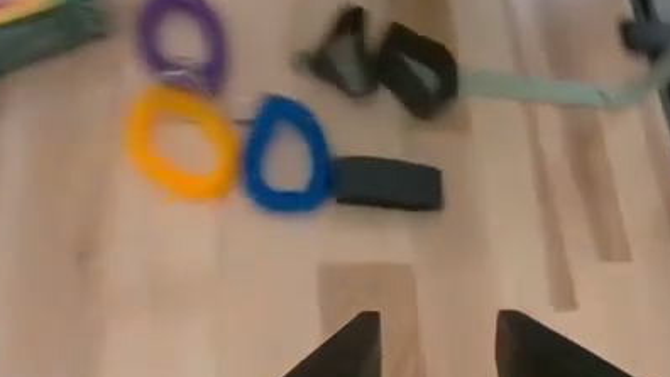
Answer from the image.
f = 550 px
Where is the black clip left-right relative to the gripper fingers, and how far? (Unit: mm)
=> left by 14 mm
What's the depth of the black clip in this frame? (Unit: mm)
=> 261 mm
